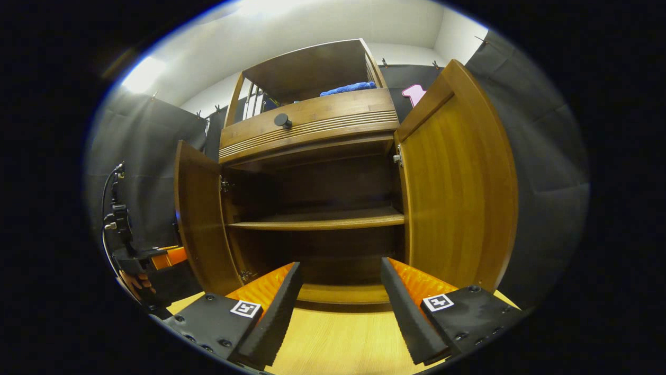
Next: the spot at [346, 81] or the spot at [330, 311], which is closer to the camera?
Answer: The spot at [330, 311].
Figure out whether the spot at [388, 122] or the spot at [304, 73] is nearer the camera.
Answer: The spot at [388, 122].
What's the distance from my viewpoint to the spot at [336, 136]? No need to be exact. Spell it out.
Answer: Three hundred ninety-nine millimetres.
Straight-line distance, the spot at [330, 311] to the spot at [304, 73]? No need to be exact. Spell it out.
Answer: One thousand two hundred eight millimetres.
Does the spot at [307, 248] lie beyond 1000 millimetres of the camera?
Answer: No.
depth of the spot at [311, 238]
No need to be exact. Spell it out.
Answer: Eight hundred two millimetres.
